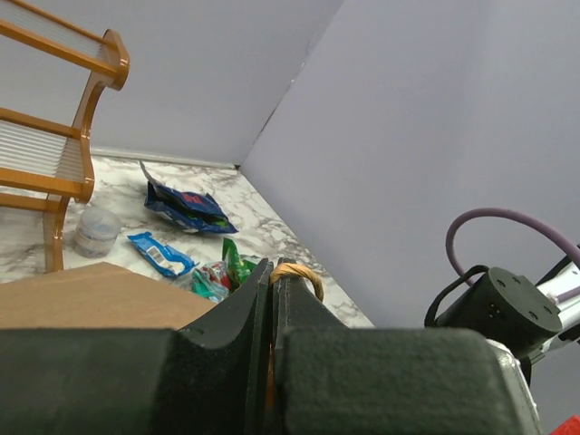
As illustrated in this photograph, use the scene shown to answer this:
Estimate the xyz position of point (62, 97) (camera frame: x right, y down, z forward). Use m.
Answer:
(-0.425, -0.229, 0.644)

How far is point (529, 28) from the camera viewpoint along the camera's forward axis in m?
0.70

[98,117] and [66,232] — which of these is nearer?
[66,232]

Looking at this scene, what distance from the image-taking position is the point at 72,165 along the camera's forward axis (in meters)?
0.43

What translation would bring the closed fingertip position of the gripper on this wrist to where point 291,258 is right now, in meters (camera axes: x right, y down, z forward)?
(0.002, 0.072, 0.737)

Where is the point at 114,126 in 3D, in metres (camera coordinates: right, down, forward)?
(-0.383, -0.206, 0.756)

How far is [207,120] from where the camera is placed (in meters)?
0.92

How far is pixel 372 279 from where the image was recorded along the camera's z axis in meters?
0.91

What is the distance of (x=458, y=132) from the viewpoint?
78.0cm

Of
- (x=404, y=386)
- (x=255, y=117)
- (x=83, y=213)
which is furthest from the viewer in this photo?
(x=255, y=117)

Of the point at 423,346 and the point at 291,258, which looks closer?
the point at 423,346

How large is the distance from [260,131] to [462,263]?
0.68 metres

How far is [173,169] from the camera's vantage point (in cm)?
88.4

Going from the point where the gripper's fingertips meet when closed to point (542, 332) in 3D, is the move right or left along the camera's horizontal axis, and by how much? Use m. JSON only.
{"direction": "right", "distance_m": 0.166}

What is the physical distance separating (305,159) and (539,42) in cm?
57.9

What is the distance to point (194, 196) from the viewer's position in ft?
2.55

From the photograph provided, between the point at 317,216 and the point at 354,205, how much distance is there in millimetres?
117

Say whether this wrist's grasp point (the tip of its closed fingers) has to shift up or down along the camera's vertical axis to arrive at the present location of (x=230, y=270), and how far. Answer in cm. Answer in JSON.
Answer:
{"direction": "down", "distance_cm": 6.4}

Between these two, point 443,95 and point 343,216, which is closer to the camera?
point 443,95

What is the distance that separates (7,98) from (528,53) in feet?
3.16

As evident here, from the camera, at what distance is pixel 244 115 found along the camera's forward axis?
3.270 feet

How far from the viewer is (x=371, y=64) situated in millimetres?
889

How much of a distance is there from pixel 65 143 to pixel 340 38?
73.8cm

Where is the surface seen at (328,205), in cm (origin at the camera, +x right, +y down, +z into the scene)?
(9.6, -4.7, 97.5)

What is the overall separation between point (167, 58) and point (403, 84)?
1.761 ft

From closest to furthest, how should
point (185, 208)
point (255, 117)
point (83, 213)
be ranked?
point (83, 213) → point (185, 208) → point (255, 117)

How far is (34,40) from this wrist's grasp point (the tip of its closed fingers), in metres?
0.34
